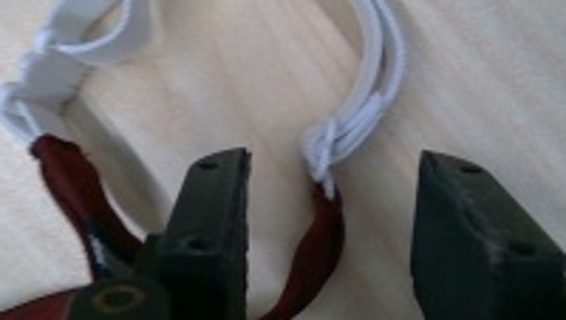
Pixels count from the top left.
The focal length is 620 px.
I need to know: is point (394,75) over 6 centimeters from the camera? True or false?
true
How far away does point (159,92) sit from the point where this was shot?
Point (159,92) sits about 12.3 centimeters away.
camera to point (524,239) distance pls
It's about 7.3 centimeters away.
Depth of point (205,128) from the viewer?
Somewhere near 12.2 centimeters.
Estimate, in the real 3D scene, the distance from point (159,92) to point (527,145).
Around 7.3 centimeters, point to point.
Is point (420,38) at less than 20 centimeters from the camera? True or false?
true
